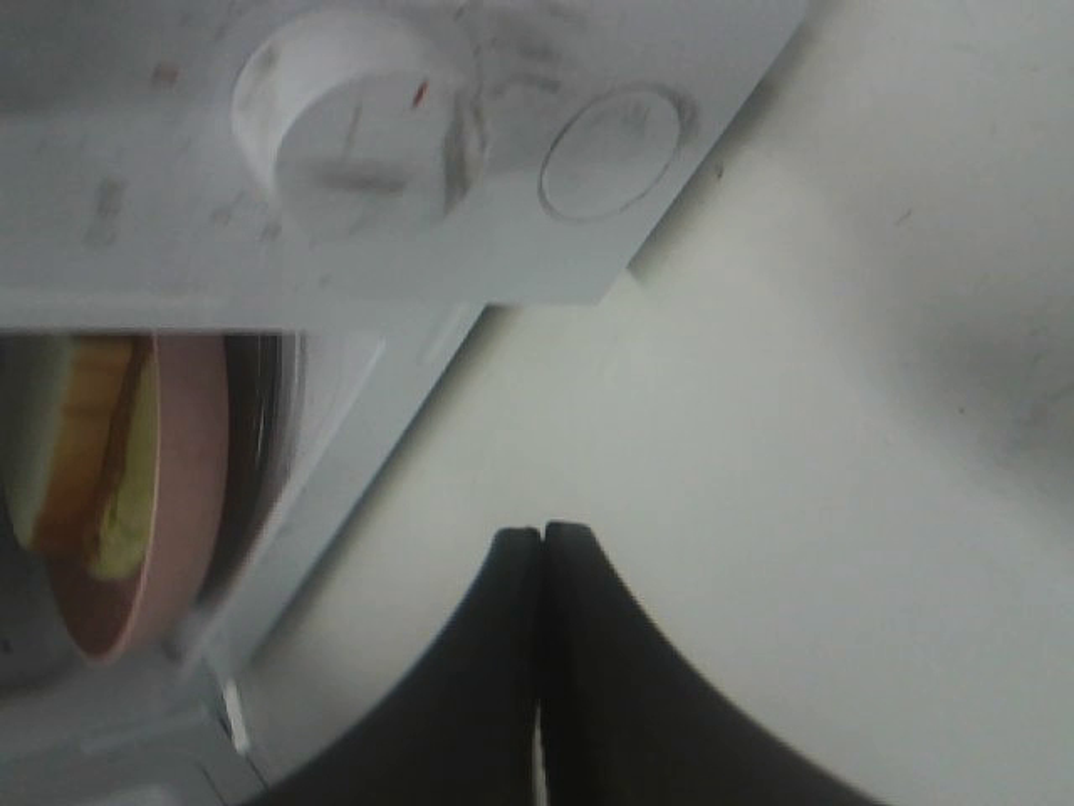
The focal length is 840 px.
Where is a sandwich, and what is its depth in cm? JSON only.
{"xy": [76, 444], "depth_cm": 34.9}
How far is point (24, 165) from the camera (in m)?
0.120
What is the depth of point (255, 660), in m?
0.417
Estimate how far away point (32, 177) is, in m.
0.122
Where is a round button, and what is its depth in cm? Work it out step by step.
Pixel: (616, 151)
Endpoints: (553, 213), (667, 99)
Apparent span = sqrt((667 - 553)**2 + (213 - 99)**2) = 161 px
Physical span ~ 3.3 cm
Depth = focal length * physical span / apparent span = 840 * 3.3 / 161 = 17.2 cm
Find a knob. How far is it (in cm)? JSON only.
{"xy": [356, 118], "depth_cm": 12.1}
